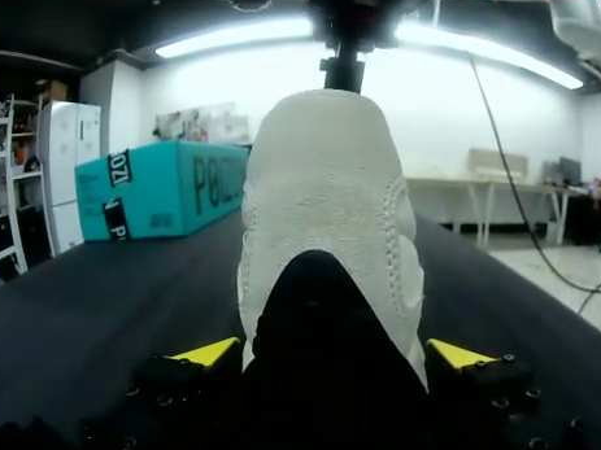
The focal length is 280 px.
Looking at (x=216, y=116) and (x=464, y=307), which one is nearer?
(x=464, y=307)

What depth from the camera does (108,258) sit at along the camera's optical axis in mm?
331

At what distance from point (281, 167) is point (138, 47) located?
3900 millimetres

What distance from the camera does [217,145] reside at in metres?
0.546

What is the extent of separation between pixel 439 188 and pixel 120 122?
406.7 centimetres

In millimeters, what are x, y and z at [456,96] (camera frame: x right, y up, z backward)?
(1843, 1624, -2703)

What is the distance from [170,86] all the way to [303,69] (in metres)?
1.770

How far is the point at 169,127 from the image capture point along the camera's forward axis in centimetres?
312.7

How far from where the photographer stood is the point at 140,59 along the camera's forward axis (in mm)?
2804

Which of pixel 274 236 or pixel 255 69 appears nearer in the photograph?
pixel 274 236

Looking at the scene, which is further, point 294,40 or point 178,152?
point 294,40

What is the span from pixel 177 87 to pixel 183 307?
3.752 m

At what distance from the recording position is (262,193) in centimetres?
9.3

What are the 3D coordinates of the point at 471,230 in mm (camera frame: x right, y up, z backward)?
(2174, -41, -3016)

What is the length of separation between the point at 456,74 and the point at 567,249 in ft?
8.653

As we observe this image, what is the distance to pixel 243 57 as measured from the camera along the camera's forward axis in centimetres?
290.5

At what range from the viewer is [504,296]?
6.78 inches

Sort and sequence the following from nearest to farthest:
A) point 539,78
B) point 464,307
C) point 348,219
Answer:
point 348,219
point 464,307
point 539,78

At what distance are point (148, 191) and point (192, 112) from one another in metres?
3.195

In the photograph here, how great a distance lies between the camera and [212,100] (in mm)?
3025

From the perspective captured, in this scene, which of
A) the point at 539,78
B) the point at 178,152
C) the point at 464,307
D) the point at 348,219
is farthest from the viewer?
the point at 539,78

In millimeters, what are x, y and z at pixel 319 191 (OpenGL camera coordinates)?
(6, 11, -87)

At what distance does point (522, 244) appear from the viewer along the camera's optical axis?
8.137ft
